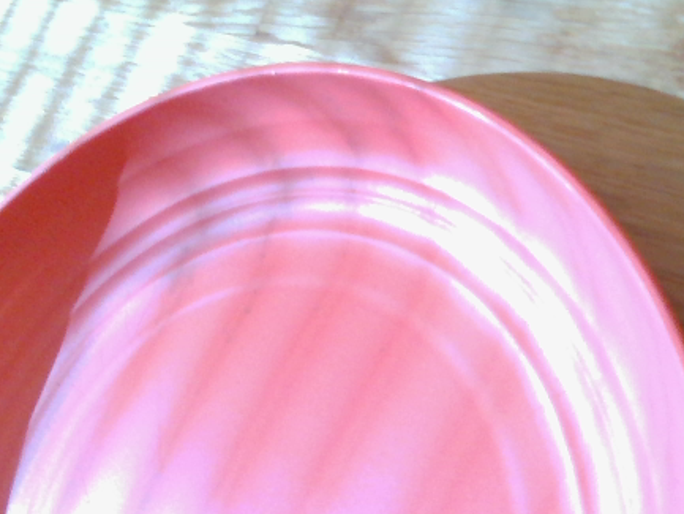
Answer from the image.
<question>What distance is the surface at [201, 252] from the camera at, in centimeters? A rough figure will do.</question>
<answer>From where the picture was taken, the surface at [201, 252] is about 22 cm away.</answer>
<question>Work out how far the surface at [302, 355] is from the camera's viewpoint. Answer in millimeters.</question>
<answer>The z-distance from the camera to the surface at [302, 355] is 198 mm.</answer>
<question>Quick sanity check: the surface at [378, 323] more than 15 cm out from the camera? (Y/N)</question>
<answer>Y</answer>
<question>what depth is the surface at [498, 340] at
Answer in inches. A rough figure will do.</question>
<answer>The surface at [498, 340] lies at roughly 7 in from the camera.</answer>
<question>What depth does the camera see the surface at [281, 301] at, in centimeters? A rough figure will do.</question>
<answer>Along the camera's viewing axis, the surface at [281, 301] is 20 cm out.</answer>
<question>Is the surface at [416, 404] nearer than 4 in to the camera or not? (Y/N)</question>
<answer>N</answer>
